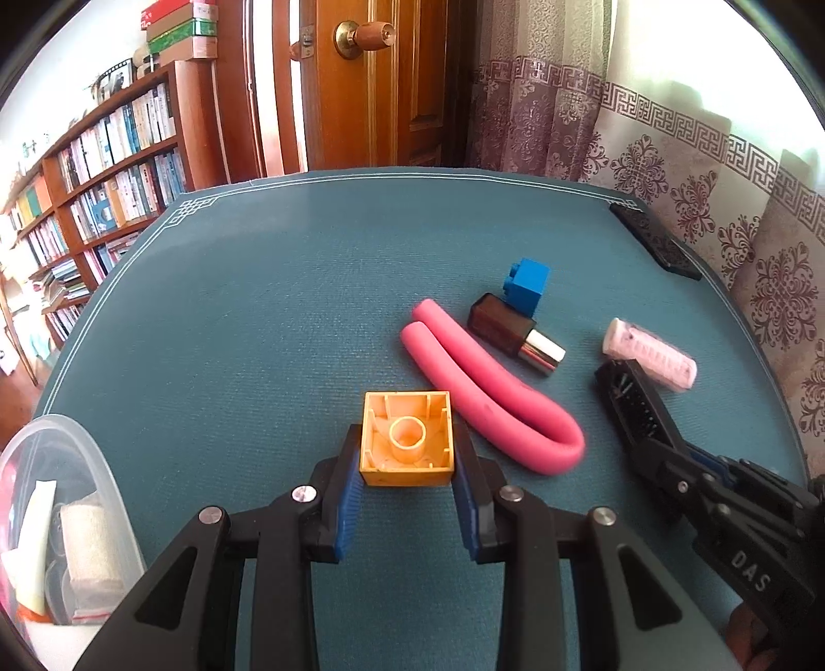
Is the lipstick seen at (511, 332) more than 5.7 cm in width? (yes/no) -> No.
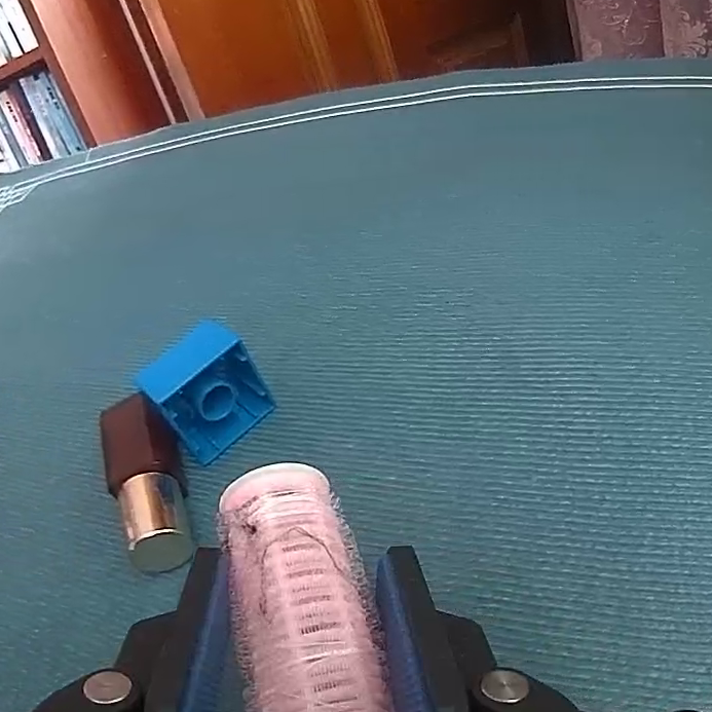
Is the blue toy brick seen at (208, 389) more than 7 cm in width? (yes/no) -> No.
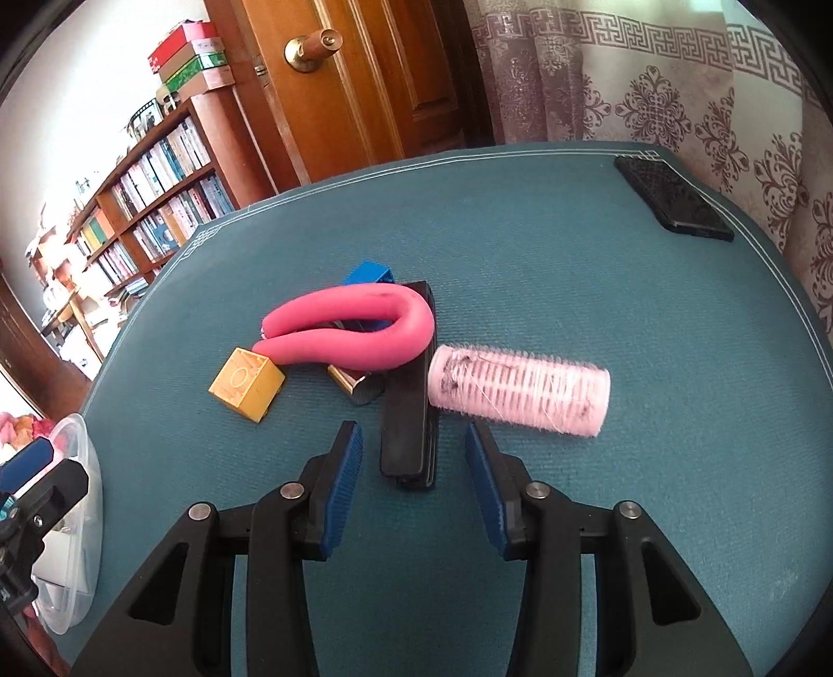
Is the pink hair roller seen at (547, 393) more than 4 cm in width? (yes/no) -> No.
